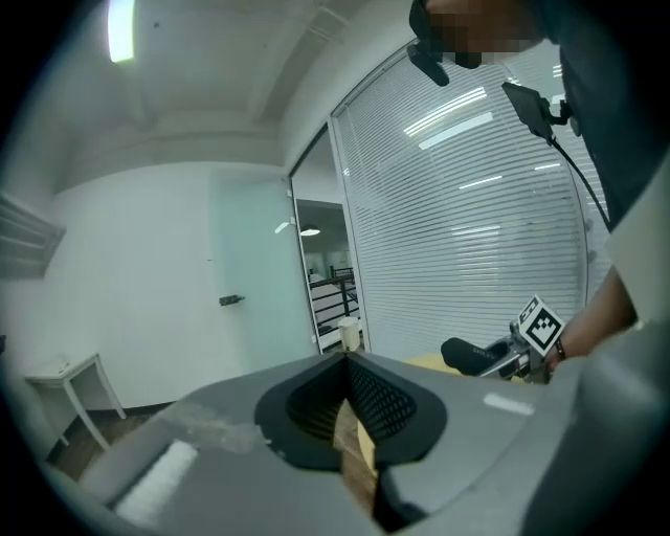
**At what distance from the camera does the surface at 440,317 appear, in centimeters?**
Around 65.2 cm

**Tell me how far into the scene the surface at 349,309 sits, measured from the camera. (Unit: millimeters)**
Around 2380 mm

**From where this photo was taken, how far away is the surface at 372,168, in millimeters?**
Around 807 mm

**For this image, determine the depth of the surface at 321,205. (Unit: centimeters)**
Around 223.2 cm

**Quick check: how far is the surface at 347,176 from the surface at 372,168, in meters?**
Around 0.203 m

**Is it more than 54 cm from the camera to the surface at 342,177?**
Yes

